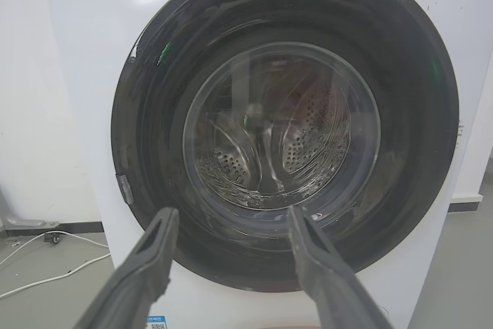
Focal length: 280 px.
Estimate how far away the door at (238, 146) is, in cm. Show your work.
Actual size ~ 48.6 cm
Endpoints: (112, 146), (452, 146)
Size in pixels = 452 - 112 = 340 px
Depth = focal length * actual size / size in pixels = 280 * 48.6 / 340 = 40.0 cm
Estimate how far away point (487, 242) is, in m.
0.982
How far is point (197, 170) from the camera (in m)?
0.475
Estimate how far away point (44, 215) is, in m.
1.131
